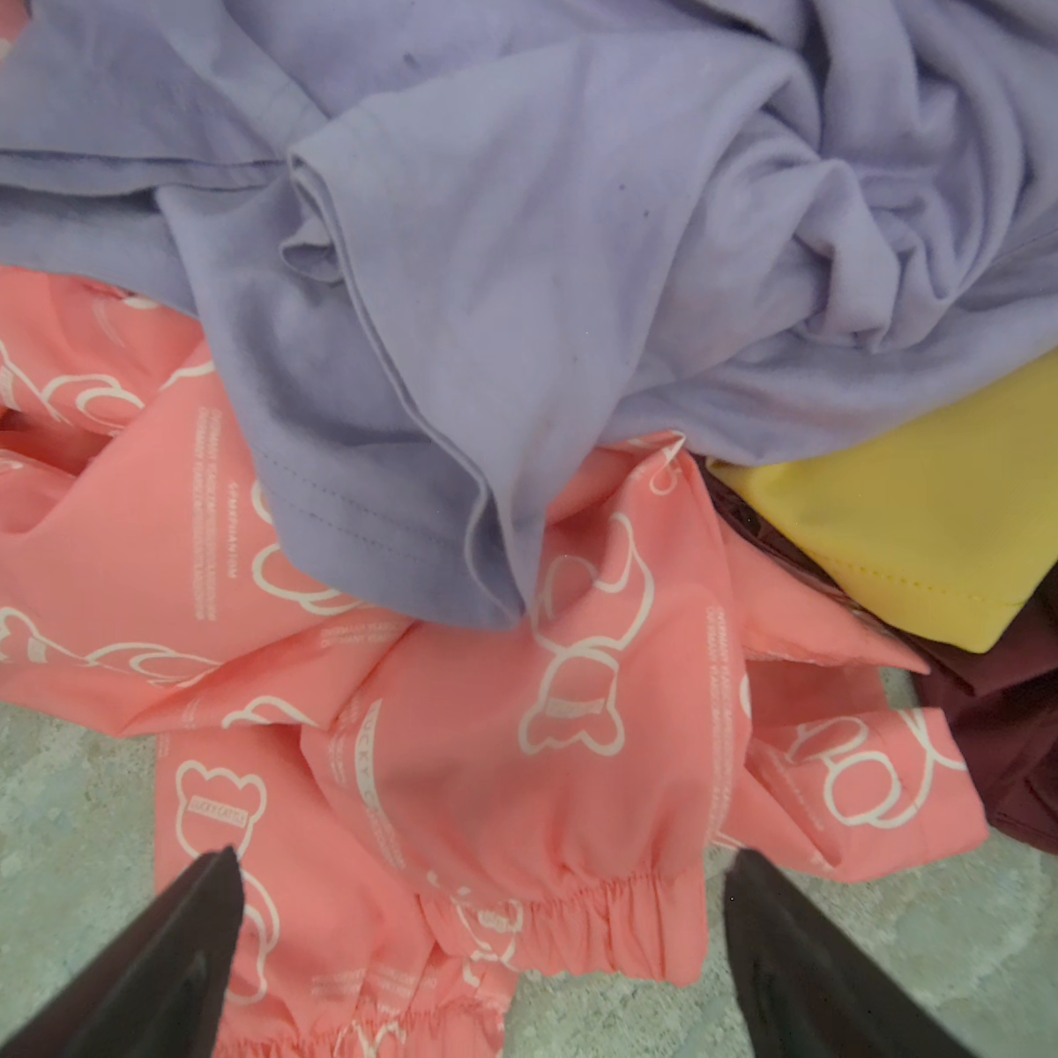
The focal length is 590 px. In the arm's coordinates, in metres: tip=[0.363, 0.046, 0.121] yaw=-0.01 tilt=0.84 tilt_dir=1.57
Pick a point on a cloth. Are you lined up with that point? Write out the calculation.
Cloth: at (467, 799)
Spot straight below the gripper: (478, 851)
Offset right in the picture ≈ -0.002 m
Offset up in the picture ≈ 0.011 m
Picture right, in the arm's axes = (cos(yaw), sin(yaw)) = (cos(-0.01), sin(-0.01)) = (1.000, -0.010)
Picture up, in the arm's axes = (-sin(yaw), cos(yaw)) = (0.010, 1.000)
Move = offset right × picture right + offset up × picture up = -0.002 × (1.000, -0.010) + 0.011 × (0.010, 1.000) = (-0.002, 0.011) m
New position = tip + move = (0.363, 0.046) + (-0.002, 0.011) = (0.361, 0.057) m
Distance to move = √((-0.002)² + 0.011²) = 0.011 m
Lined up (within 0.02 m)? 0.011 < 0.02, so yes
